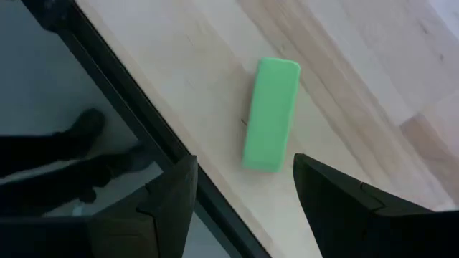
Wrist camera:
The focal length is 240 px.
Looking down the gripper's axis, the fingertips are behind the small bright green rectangular block at <277, 74> by 0.9 inches.
To center the small bright green rectangular block at <277, 74> on the tool axis, the gripper moves 0.6 inches right and 1.6 inches up.
